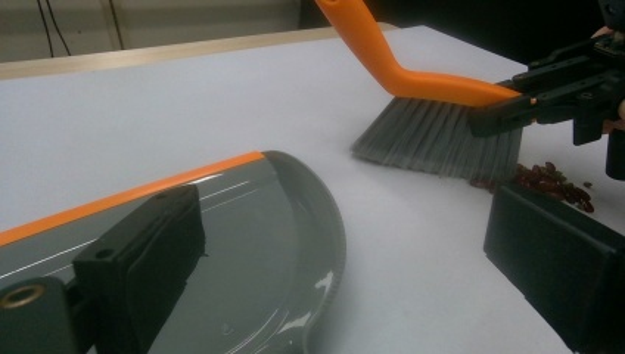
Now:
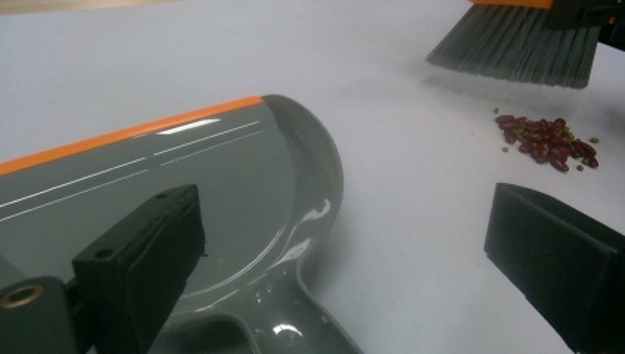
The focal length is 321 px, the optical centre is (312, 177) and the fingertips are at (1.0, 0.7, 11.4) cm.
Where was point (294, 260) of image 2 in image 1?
[300, 328]
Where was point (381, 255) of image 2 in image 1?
[385, 317]
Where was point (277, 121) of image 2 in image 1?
[279, 176]
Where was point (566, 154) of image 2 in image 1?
[561, 198]
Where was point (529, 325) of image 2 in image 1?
out of view
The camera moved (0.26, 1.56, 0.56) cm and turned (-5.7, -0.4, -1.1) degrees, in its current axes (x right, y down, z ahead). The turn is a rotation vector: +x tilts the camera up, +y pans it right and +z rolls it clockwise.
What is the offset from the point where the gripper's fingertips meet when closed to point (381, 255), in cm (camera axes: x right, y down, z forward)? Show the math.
Same point in image 1: (385, 317)
Lens distortion: small
Corrected for the turn = (385, 317) rotated by (5.7, 0.4, 1.1) degrees = (382, 282)
Disparity in y = 282 - 255 = 27 px
Pixels from centre = 282 - 177 = 105 px
Depth = (focal length * move down - pixels from centre * move ahead) / disparity = (321 * 1.56 - 105 * 0.56) / 27 = (500.76 - 58.8) / 27 = 441.96 / 27 = 16.4 cm
Right of the camera = (x - centre x) * depth / focal length = (381 - 312) * 16.4 / 321 = 3.5 cm
Down from the camera = (y - centre y) * depth / focal length = (255 - 177) * 16.4 / 321 = 4.0 cm
Offset = (right, down, depth) - fingertips = (3.5, 4.0, 16.4) - (1.0, 0.7, 11.4) = (2.5, 3.3, 5.0) cm
Is that point where the fingertips would close? no
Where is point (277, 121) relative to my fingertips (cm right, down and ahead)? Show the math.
Same point in image 1: (279, 176)
Lens distortion: small
Corrected for the turn = (279, 176) rotated by (5.7, 0.4, 1.1) degrees = (281, 143)
Disparity in y = 143 - 121 = 22 px
Pixels from centre = 143 - 177 = -34 px
Depth = (focal length * move down - pixels from centre * move ahead) / disparity = (321 * 1.56 - (-34) * 0.56) / 22 = (500.76 - (-19.04)) / 22 = 519.8 / 22 = 23.6 cm
Right of the camera = (x - centre x) * depth / focal length = (277 - 312) * 23.6 / 321 = -2.6 cm
Down from the camera = (y - centre y) * depth / focal length = (121 - 177) * 23.6 / 321 = -4.1 cm
Offset = (right, down, depth) - fingertips = (-2.6, -4.1, 23.6) - (1.0, 0.7, 11.4) = (-3.6, -4.8, 12.2) cm
Is that point where the fingertips would close? no
